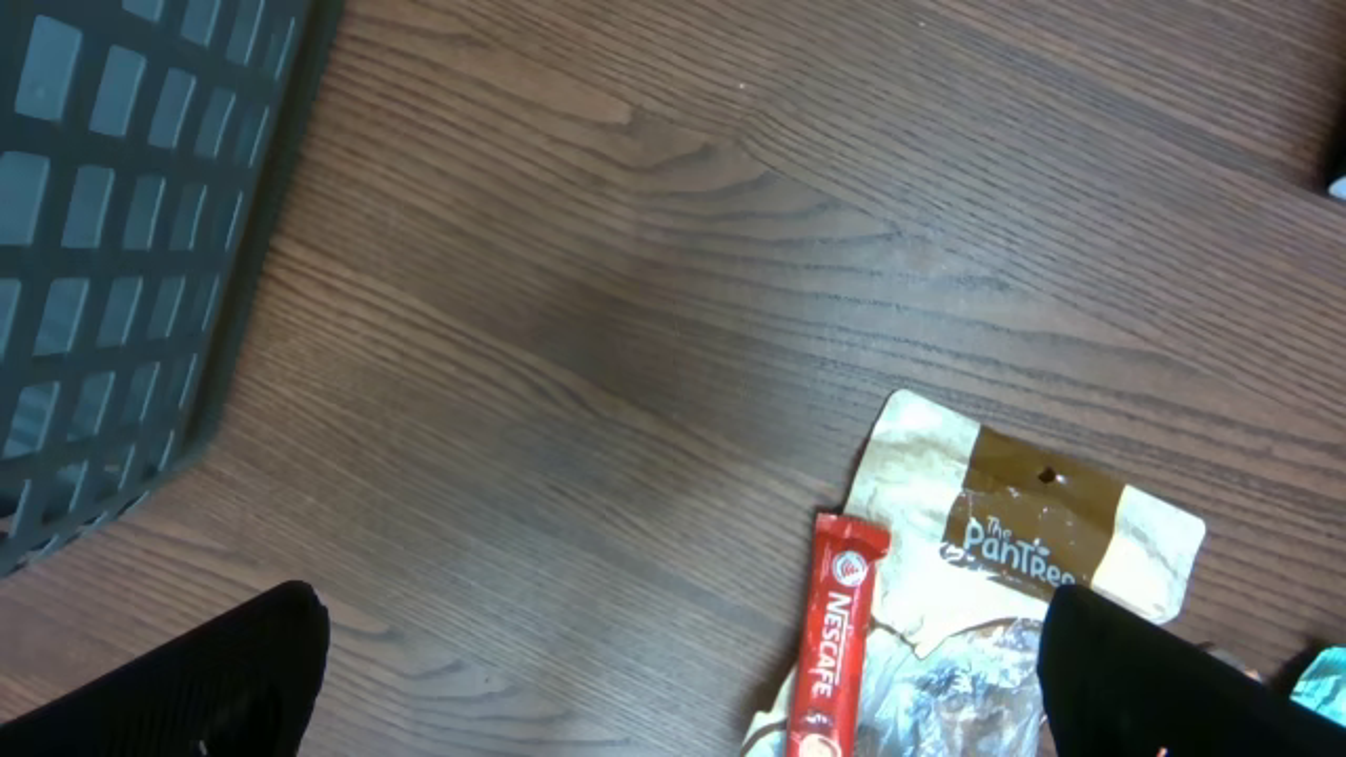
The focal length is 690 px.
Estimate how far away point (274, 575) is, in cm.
34.9
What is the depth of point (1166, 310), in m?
0.303
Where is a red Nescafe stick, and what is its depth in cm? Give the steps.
Position in the image: (852, 539)
Opposite edges: (803, 634), (863, 643)
Span in pixels = √((863 - 803)² + (643 - 634)²) = 61 px
Physical span ≈ 2.7 cm
Depth = focal length × physical span / span in pixels = 690 × 2.7 / 61 = 30.5 cm
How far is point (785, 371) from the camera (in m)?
0.318
